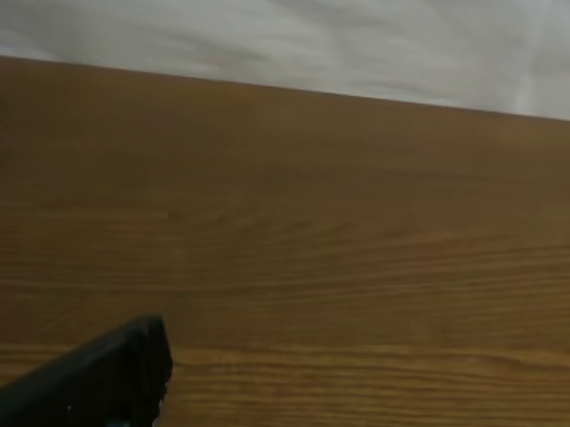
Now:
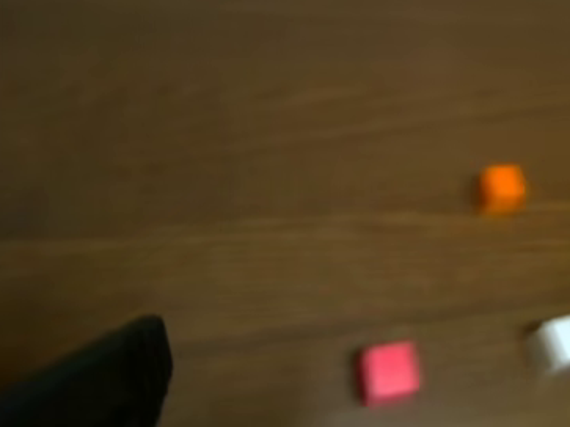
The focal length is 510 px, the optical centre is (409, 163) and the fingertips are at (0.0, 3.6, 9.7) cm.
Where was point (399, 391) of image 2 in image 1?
out of view
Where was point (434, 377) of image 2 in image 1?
out of view
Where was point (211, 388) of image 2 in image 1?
out of view
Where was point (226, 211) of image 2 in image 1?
[355, 335]
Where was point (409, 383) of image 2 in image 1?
out of view
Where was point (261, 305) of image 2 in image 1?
out of view
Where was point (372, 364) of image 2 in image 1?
out of view
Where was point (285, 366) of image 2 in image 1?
out of view
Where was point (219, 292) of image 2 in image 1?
[349, 417]
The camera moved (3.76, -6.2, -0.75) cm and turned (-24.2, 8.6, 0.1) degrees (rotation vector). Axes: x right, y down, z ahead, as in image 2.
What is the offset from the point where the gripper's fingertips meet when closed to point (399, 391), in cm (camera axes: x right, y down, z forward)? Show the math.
Same point in image 1: out of view, so can't triangulate
Depth ~ 27.9 cm
Right of the camera = (x - centre x) * depth / focal length = (399 - 409) * 27.9 / 510 = -0.5 cm
Down from the camera = (y - centre y) * depth / focal length = (391 - 163) * 27.9 / 510 = 12.5 cm
Offset = (right, down, depth) - fingertips = (-0.5, 12.5, 27.9) - (0.0, 3.6, 9.7) = (-0.5, 8.9, 18.2) cm
Is that point where the fingertips would close? no
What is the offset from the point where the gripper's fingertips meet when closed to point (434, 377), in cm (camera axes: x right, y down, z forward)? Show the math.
Same point in image 1: out of view, so can't triangulate
Depth ~ 30.6 cm
Right of the camera = (x - centre x) * depth / focal length = (434 - 409) * 30.6 / 510 = 1.5 cm
Down from the camera = (y - centre y) * depth / focal length = (377 - 163) * 30.6 / 510 = 12.8 cm
Offset = (right, down, depth) - fingertips = (1.5, 12.8, 30.6) - (0.0, 3.6, 9.7) = (1.5, 9.2, 20.9) cm
Is that point where the fingertips would close? no
